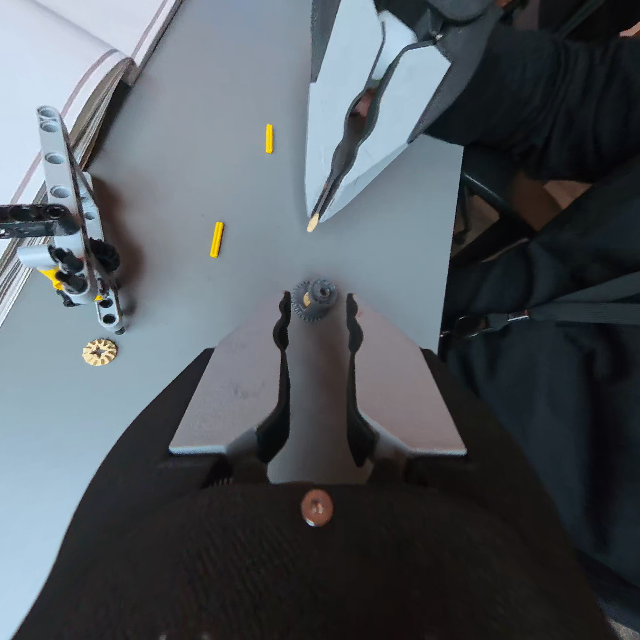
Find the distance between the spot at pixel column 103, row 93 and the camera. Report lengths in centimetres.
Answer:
Maybe 14.4 cm.
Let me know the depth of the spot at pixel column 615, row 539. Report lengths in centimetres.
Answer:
It's 19.6 cm away.
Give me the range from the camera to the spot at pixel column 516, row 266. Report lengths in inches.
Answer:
Roughly 11.3 in from the viewpoint.
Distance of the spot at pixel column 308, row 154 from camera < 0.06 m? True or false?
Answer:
false
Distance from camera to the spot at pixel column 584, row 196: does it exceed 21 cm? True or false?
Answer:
true
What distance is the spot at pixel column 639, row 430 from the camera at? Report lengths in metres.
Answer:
Approximately 0.188 m.
